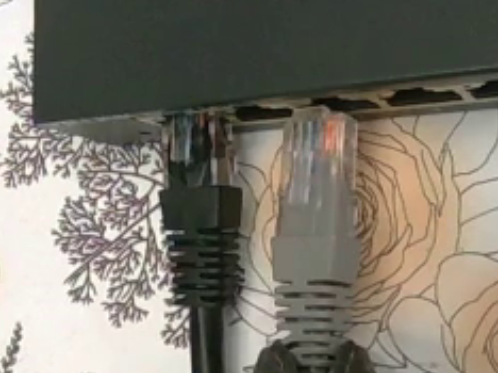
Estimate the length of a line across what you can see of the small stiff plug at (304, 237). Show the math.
Real span ≈ 1.4 cm
Endpoints: (273, 237), (356, 237)
Apparent span = 356 − 273 = 83 px
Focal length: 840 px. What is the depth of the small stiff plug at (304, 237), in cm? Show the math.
Depth = focal length × real span ÷ apparent span = 840 × 1.4 ÷ 83 = 14.2 cm
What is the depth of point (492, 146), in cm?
14.6
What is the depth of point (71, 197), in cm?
18.2
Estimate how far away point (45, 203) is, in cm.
18.5
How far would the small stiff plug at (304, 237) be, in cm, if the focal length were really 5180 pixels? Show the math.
Depth = focal length × real span ÷ apparent span = 5180 × 1.4 ÷ 83 = 87.4 cm
